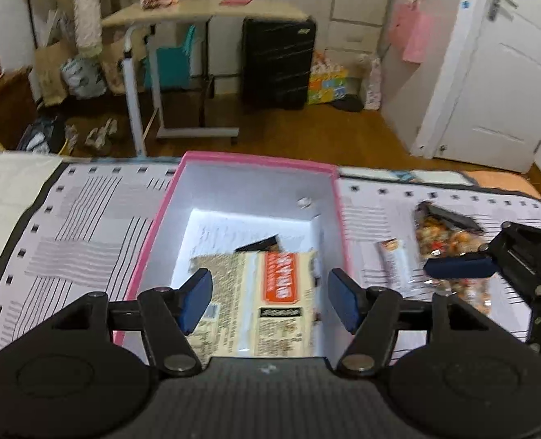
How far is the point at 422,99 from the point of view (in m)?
1.269

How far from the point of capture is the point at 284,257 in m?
0.339

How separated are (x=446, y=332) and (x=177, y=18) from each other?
89.0 centimetres

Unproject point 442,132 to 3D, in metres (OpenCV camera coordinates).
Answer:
(0.875, -0.431, 1.325)

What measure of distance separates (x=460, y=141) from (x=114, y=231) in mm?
1622

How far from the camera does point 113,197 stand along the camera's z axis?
46.7 cm

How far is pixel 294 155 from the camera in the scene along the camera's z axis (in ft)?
4.396

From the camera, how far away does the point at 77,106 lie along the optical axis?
1.366 m

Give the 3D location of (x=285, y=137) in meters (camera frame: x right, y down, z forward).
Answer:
(0.071, -0.395, 1.431)

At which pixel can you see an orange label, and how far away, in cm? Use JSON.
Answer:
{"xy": [281, 279], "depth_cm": 31.7}

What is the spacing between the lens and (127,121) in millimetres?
1372

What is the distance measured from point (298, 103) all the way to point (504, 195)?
4.124 ft

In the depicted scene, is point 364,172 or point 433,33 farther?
point 433,33

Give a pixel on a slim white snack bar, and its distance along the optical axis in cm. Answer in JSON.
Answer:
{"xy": [396, 266], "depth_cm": 39.6}

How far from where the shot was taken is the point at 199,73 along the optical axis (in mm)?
1401

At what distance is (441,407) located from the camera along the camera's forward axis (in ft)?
0.138

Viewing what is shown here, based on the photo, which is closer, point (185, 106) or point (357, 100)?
point (185, 106)

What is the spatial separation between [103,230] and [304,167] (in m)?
0.315
